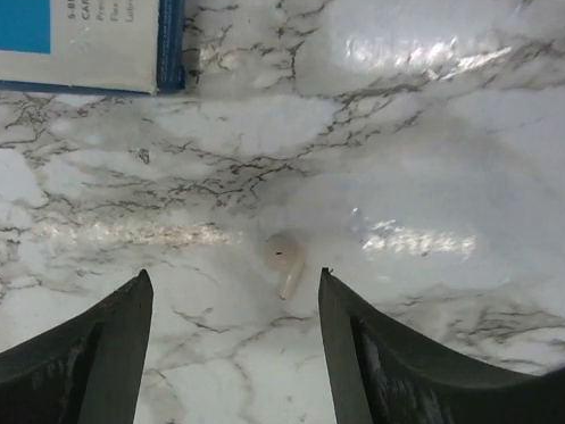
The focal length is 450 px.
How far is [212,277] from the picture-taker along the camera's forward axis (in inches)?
8.41

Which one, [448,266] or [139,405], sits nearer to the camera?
[448,266]

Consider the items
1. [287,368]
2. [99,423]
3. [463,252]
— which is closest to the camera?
[99,423]

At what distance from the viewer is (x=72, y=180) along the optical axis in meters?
0.20

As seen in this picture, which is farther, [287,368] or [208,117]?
[287,368]

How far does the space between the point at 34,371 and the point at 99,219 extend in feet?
0.48

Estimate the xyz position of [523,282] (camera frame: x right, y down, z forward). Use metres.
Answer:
(0.109, 0.032, 0.207)

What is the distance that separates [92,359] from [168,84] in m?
0.11

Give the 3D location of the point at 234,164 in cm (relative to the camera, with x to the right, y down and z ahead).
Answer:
(-2.1, -2.1, 19.8)

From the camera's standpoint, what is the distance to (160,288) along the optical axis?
0.22m

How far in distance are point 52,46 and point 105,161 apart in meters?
0.06

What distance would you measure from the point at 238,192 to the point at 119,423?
116 mm

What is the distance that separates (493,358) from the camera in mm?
218

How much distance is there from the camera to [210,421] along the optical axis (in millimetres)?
237

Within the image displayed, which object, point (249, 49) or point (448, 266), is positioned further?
point (448, 266)

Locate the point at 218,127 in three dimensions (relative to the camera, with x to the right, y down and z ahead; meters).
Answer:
(-0.028, -0.036, 0.194)

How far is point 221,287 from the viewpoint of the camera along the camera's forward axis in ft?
0.70

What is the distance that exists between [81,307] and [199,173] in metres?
0.10

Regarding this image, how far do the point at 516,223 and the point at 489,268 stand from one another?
2.3 centimetres

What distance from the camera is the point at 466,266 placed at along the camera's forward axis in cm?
20.6

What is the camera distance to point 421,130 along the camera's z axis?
19.1 centimetres

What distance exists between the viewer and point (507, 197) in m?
0.20

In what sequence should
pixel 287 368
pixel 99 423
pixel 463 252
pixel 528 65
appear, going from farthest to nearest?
pixel 287 368
pixel 463 252
pixel 528 65
pixel 99 423
